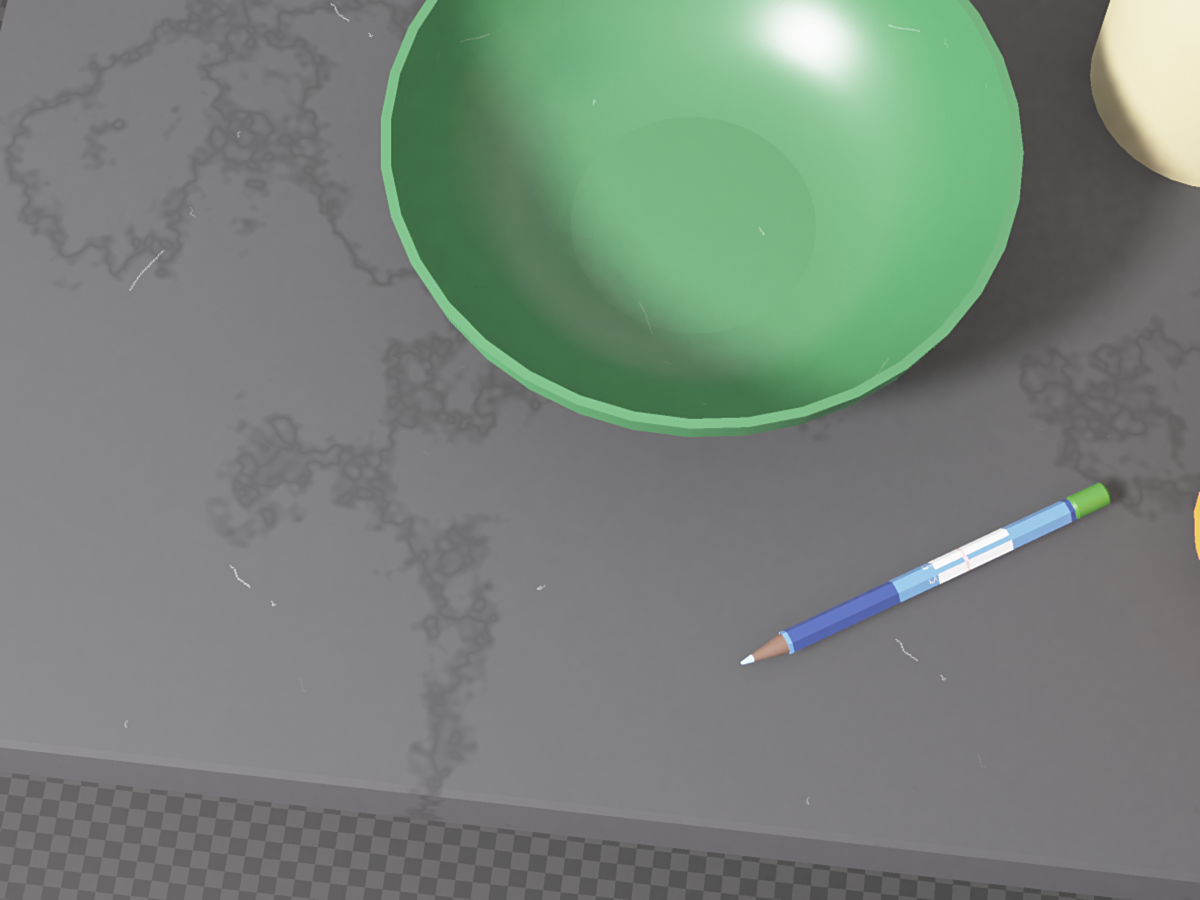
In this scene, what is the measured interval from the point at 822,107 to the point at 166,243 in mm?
215

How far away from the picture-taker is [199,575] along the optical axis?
825mm

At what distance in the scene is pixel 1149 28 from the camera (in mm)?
834

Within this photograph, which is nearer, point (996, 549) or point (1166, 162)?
point (996, 549)

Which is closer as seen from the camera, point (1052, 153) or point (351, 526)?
point (351, 526)

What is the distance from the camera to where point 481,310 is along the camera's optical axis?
83.2 cm

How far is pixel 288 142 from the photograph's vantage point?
2.907 ft

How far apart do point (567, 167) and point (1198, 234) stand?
204mm

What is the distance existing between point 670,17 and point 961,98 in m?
0.101

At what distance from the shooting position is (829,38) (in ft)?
2.889

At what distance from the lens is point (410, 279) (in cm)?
86.7

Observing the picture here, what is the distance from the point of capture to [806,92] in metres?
0.886

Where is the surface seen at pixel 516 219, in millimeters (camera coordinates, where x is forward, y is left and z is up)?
(867, 26, 73)

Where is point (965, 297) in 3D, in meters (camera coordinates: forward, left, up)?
(0.801, -0.107, 0.045)

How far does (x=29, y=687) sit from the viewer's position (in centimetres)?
81.0

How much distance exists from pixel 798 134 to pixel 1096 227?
100 mm

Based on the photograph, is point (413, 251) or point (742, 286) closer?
point (413, 251)
